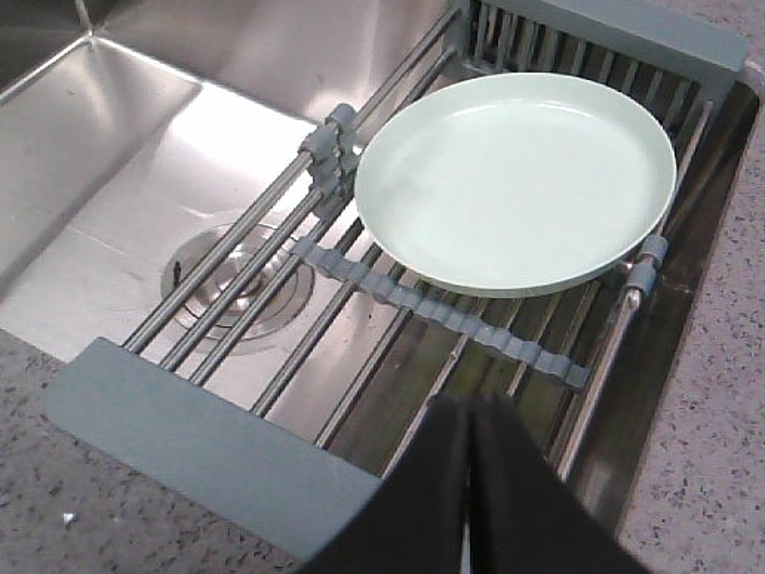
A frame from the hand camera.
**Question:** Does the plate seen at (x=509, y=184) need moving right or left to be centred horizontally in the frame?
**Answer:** Left

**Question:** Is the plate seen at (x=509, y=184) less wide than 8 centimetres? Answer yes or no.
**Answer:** No

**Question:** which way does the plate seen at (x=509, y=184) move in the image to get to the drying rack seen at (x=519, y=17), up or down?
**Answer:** Up

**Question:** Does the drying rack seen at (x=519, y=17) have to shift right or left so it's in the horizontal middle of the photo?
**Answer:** Left

